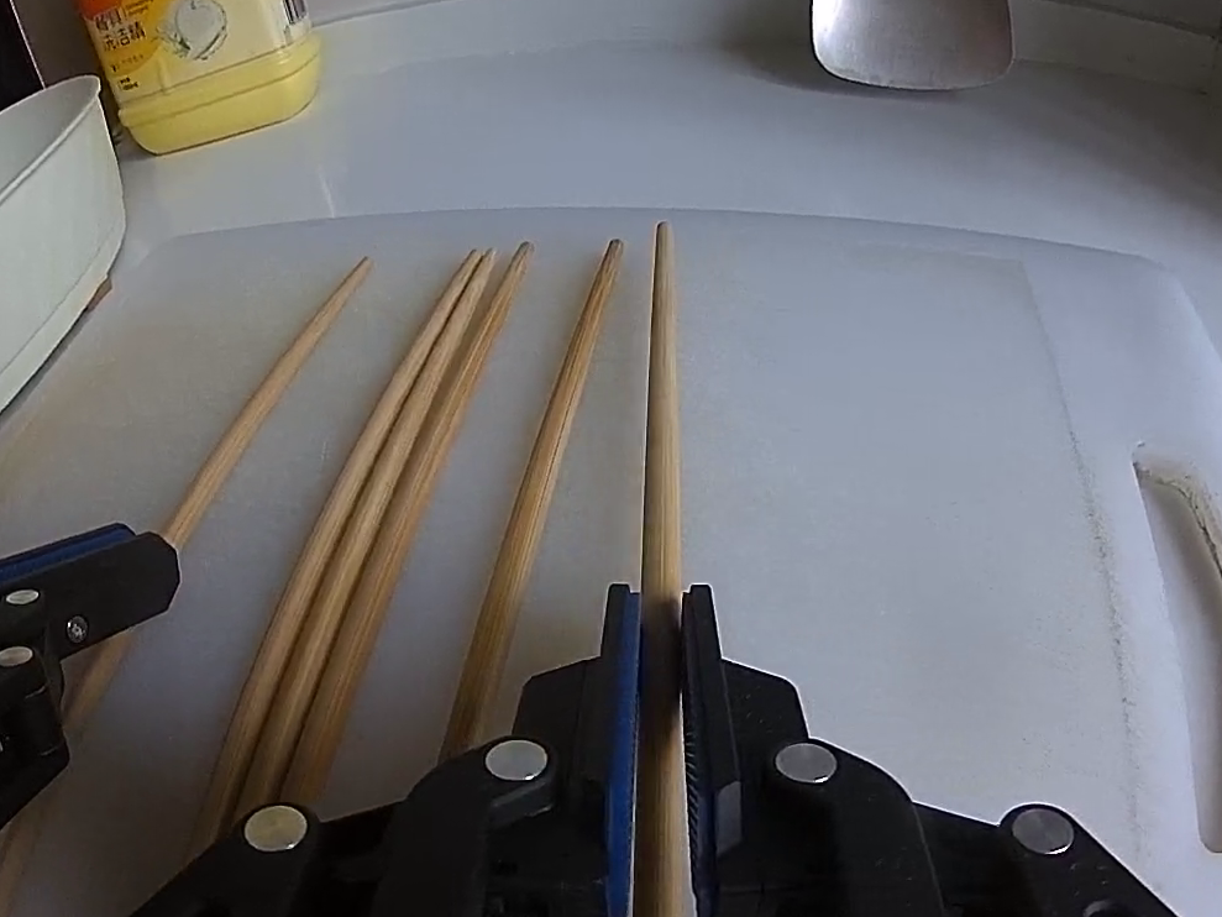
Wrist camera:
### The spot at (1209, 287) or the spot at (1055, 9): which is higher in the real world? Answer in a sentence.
It's the spot at (1055, 9).

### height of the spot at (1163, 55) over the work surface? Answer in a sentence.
Its height is 0.7 inches.

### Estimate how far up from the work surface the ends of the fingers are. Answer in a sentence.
The tips are 0.7 inches up.

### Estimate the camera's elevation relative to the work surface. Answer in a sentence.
The camera is at 5.5 inches.

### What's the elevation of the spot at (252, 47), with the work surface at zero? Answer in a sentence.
It's 2.0 inches up.

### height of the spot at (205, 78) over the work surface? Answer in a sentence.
It's 1.6 inches up.

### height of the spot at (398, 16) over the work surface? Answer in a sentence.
Its height is 1.2 inches.

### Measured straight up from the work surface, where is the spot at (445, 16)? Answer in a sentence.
It's 1.0 inches up.

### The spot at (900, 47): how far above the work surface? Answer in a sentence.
It's 1.0 inches up.

